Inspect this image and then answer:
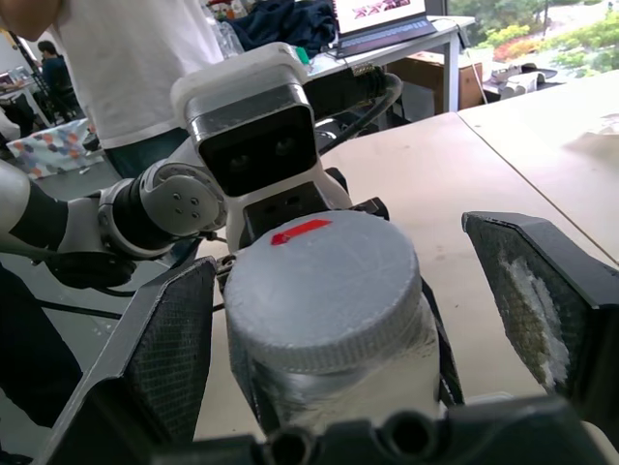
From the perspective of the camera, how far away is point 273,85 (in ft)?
0.413

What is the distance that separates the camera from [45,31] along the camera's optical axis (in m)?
0.909

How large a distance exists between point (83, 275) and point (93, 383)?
0.886ft

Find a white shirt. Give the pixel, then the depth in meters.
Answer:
[127, 58], 0.902 meters

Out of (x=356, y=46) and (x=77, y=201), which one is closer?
(x=77, y=201)

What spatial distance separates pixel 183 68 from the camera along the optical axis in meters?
0.939

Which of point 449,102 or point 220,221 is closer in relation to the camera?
point 220,221

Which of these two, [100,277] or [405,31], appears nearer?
[100,277]

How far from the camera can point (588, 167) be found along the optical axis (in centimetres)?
42.1

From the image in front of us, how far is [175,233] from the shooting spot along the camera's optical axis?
0.885ft

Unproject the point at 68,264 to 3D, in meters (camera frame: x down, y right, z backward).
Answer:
(0.024, -0.177, -0.283)

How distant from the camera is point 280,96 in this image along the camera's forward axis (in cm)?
12.4

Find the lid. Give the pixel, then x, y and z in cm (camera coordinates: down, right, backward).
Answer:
[324, 285], at (1.1, 0.4, -8.3)

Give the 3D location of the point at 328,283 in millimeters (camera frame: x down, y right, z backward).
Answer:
(11, 5, -83)

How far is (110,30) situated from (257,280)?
102.5 centimetres

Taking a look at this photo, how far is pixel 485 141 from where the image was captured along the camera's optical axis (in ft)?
1.758

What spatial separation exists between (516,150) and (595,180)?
113mm

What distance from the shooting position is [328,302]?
0.259 feet

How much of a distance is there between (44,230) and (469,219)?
0.285 metres
